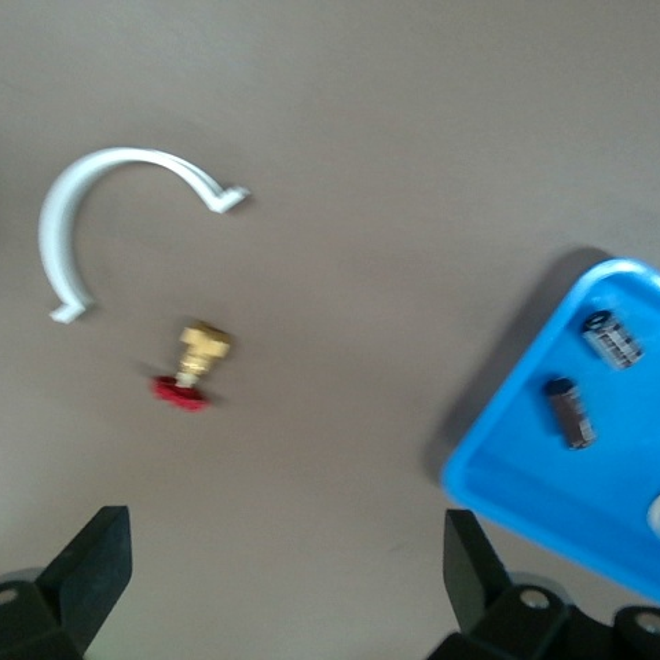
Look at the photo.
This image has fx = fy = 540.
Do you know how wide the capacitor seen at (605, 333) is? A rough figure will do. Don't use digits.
Thirty millimetres.
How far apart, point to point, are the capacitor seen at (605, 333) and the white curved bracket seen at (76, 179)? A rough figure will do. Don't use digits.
Four hundred fifty-four millimetres.
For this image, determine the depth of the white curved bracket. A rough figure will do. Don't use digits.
Four hundred twenty-eight millimetres.
